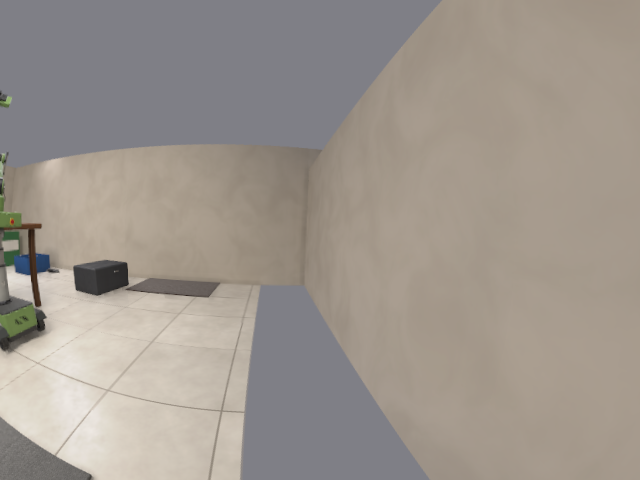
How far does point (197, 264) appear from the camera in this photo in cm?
306.8

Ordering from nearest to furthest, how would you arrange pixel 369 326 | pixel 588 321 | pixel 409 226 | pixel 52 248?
pixel 588 321, pixel 409 226, pixel 369 326, pixel 52 248

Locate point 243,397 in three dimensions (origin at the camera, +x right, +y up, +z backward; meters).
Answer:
(-0.357, -0.734, -0.958)

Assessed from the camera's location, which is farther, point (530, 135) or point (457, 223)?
point (457, 223)

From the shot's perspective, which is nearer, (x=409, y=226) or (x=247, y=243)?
(x=409, y=226)

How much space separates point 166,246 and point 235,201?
1.170 m

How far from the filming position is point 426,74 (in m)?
0.670

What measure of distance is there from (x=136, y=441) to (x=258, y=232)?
283.2 cm

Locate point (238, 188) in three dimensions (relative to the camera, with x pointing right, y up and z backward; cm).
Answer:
(-108.2, 68.4, -312.7)

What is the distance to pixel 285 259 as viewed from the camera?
3.303 metres

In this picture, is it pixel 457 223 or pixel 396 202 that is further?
pixel 396 202

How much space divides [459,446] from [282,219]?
10.116 ft

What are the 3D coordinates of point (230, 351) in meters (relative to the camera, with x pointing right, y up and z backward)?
(-0.566, -0.705, -1.391)

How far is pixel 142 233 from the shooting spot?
2.876 m

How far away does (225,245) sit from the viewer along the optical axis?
10.283 ft

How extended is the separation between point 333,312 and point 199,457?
137.6 cm

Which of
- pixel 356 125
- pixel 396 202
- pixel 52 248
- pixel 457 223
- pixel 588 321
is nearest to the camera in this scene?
pixel 588 321

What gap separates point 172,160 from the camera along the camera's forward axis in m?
2.910

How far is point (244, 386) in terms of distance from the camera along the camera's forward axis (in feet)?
3.439

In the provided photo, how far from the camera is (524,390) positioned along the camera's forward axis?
31.1 cm

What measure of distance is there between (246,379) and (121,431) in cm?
70.1

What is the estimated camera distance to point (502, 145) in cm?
42.0

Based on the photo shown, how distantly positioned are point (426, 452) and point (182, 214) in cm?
345.3
